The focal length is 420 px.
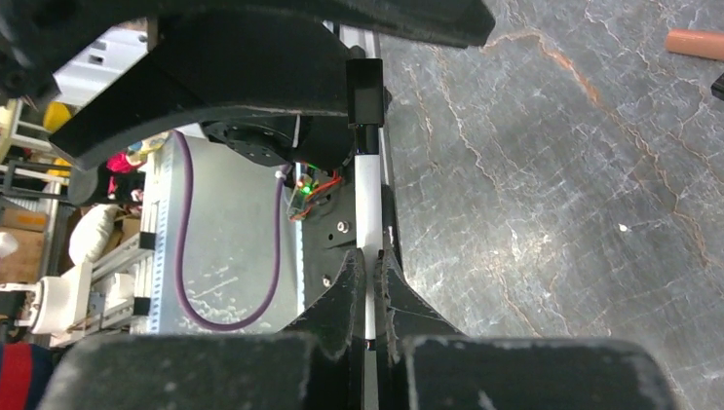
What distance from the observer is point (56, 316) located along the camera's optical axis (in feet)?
2.645

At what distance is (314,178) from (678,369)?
324 mm

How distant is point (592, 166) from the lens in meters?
0.250

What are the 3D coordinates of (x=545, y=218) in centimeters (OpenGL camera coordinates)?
(11.7, -0.9, -26.4)

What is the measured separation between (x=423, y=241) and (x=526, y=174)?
9.3 cm

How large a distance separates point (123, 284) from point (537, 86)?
740 millimetres

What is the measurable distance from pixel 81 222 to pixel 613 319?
9.498ft

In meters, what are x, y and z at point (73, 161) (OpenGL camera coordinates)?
(-0.090, 0.014, -0.134)

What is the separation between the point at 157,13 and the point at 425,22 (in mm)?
66

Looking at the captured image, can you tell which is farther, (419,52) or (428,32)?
(419,52)

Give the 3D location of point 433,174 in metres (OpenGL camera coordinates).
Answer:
(0.057, 0.024, -0.335)

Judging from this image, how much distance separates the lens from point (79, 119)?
0.133 metres

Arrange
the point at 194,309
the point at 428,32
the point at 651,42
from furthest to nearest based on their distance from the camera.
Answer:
1. the point at 194,309
2. the point at 651,42
3. the point at 428,32

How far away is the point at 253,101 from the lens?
0.501 ft

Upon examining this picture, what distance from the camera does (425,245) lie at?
0.326 metres

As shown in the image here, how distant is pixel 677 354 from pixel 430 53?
0.921ft

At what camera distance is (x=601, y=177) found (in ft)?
0.803

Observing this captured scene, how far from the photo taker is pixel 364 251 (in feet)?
0.462

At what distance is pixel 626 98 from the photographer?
0.801 feet

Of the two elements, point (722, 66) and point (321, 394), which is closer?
point (321, 394)

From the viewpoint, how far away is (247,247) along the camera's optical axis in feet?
1.652

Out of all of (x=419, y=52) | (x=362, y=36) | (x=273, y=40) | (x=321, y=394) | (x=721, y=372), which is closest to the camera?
(x=321, y=394)
